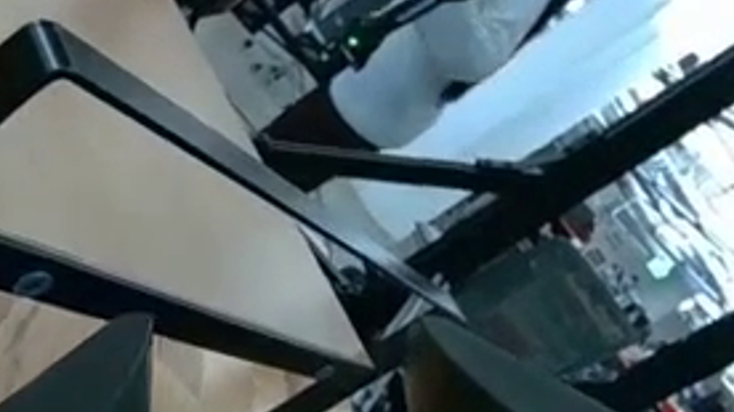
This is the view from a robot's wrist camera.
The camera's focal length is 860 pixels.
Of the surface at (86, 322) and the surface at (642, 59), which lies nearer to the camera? surface at (86, 322)
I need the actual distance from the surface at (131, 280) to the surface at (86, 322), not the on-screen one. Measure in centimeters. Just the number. 30.5
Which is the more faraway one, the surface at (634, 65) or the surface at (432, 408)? surface at (634, 65)
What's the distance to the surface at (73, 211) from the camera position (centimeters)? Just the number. 16.0
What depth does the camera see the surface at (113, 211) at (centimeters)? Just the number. 17.6
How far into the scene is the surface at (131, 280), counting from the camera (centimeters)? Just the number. 16.5
